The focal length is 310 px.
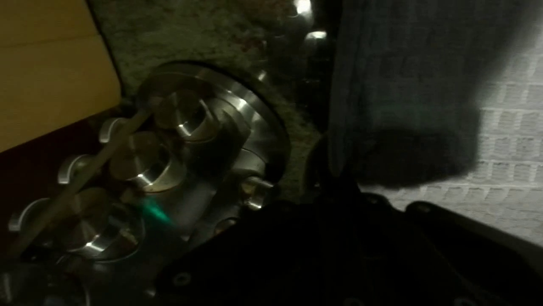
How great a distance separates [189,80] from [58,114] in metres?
0.14

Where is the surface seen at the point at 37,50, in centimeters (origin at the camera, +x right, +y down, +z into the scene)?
(-20.6, -9.1, 27.2)

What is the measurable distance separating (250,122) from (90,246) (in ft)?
0.59

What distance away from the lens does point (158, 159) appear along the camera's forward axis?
23.1 cm

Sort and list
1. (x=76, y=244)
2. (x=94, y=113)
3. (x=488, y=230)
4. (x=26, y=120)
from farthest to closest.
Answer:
1. (x=94, y=113)
2. (x=26, y=120)
3. (x=76, y=244)
4. (x=488, y=230)

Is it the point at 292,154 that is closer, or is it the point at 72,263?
the point at 72,263

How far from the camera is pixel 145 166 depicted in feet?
0.74

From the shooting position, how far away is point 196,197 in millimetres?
259

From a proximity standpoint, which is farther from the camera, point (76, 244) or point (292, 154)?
point (292, 154)

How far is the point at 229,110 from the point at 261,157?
0.231 ft

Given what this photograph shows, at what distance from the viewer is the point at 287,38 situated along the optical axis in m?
0.26

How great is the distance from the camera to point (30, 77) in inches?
10.75

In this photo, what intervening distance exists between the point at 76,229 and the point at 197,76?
168 mm

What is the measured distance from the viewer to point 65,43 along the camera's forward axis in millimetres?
297

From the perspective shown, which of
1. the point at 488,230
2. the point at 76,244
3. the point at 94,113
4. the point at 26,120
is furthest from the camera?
the point at 94,113

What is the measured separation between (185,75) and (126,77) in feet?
0.40

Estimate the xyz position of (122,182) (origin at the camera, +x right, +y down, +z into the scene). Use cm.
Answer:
(-11.2, 2.1, 23.1)

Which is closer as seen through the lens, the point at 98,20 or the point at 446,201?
the point at 446,201

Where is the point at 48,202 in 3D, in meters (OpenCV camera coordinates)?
(-0.203, 0.043, 0.281)

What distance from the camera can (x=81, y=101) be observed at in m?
0.34

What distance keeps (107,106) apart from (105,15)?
0.11 m

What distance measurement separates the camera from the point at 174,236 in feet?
0.78

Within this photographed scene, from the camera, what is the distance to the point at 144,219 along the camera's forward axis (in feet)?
0.77
